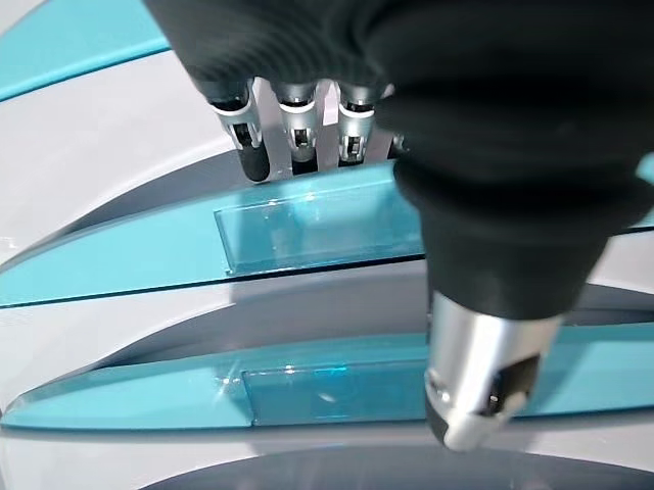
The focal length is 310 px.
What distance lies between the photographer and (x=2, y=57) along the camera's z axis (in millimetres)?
231
